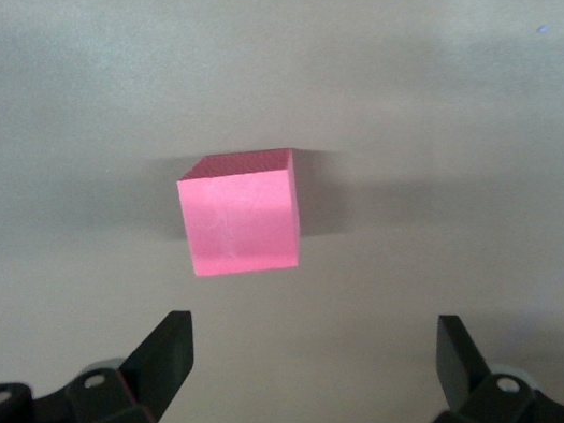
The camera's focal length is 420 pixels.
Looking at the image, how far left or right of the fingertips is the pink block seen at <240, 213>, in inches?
left: 1.8 inches
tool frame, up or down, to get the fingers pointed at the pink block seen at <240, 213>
up
